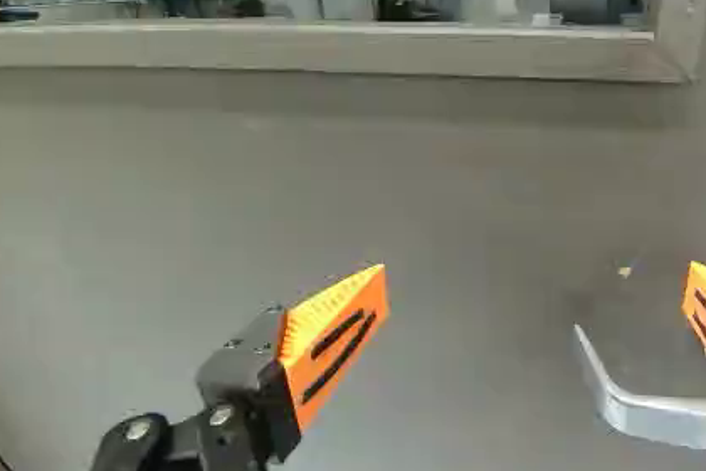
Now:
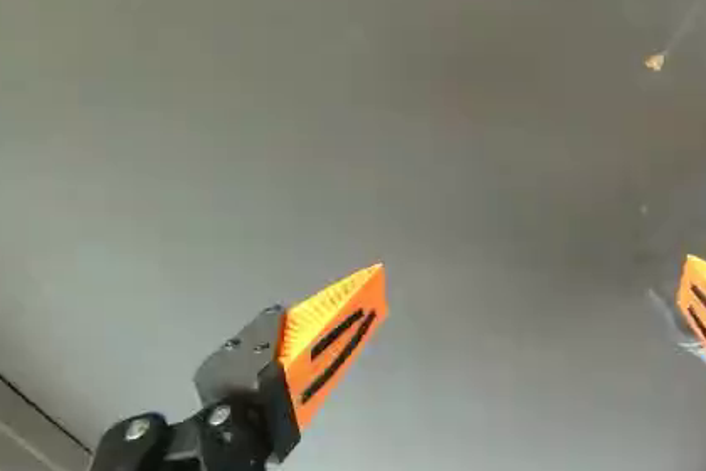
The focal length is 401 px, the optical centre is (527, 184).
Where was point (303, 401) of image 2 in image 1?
on the gripper
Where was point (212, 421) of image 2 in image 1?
on the gripper
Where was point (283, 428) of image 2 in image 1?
on the gripper
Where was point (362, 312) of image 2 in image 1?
on the gripper
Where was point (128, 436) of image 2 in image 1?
on the gripper
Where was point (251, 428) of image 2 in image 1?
on the gripper
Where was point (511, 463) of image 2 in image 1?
out of view
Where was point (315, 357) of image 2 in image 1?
on the gripper
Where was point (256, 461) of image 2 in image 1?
on the gripper
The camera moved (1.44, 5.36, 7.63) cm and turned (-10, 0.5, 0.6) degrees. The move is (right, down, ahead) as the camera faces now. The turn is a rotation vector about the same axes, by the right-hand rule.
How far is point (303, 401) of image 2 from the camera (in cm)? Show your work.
Same point in image 1: it moves with the camera, so can't triangulate
Depth by eye ~ 12.6 cm
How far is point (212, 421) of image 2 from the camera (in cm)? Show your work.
Same point in image 1: it moves with the camera, so can't triangulate
Depth by eye ~ 9.9 cm
